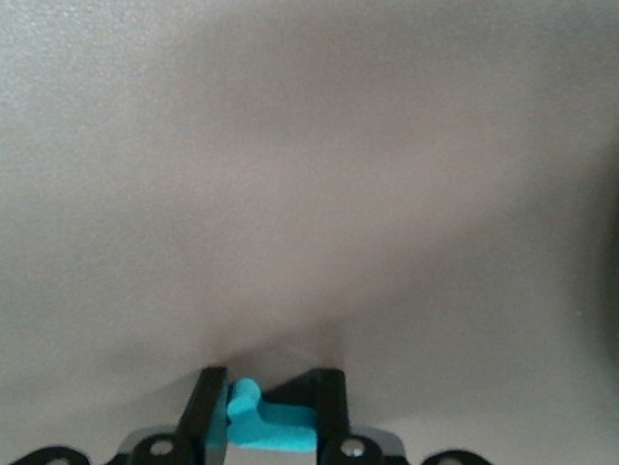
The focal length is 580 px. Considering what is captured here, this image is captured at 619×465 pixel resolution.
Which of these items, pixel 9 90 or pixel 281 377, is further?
pixel 281 377

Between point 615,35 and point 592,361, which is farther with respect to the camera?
point 592,361

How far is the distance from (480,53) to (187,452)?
10.8 cm

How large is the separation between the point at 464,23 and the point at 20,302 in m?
0.131

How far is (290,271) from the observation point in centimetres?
14.9

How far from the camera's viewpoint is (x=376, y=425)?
0.165 metres

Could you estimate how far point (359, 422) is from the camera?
16.5cm

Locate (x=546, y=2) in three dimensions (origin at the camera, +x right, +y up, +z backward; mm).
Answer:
(54, 52, -128)

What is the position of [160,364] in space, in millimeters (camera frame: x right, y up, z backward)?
(-40, -35, -158)

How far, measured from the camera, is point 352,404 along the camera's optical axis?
0.163 metres

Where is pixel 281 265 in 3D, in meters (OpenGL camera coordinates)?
(-0.007, -0.008, -0.149)

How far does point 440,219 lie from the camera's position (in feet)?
0.476

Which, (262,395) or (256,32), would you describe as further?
(262,395)

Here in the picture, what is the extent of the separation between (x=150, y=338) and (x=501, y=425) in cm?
10.0

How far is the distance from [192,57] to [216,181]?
0.030 m

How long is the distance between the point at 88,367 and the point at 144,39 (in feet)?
0.288

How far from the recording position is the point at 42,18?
0.127m

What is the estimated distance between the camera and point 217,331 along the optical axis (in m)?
0.155

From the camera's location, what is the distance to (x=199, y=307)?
0.152 m

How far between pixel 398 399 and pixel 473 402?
21 millimetres

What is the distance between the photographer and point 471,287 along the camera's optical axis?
15.2 centimetres
